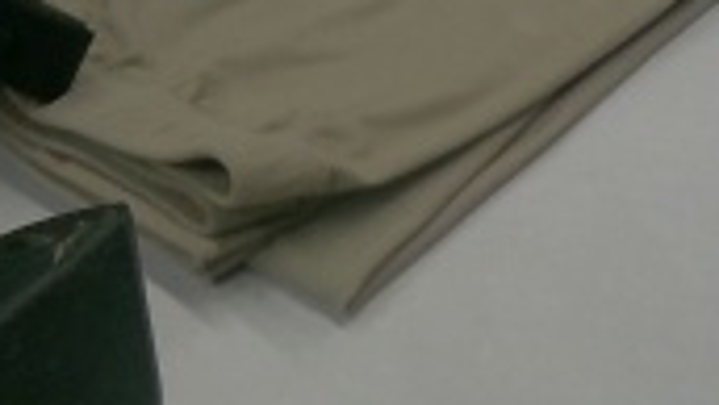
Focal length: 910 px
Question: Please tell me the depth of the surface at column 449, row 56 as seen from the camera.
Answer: 29.0 cm

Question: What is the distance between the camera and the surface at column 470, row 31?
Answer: 29.9 cm

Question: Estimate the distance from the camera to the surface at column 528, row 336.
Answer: 21.3 cm

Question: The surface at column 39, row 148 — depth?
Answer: 26.9 cm

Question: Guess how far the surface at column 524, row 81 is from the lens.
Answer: 27.4 cm

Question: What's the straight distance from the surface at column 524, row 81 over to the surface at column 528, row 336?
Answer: 9.2 cm

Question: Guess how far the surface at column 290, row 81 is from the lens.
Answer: 28.9 cm

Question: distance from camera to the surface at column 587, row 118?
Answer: 27.5 cm

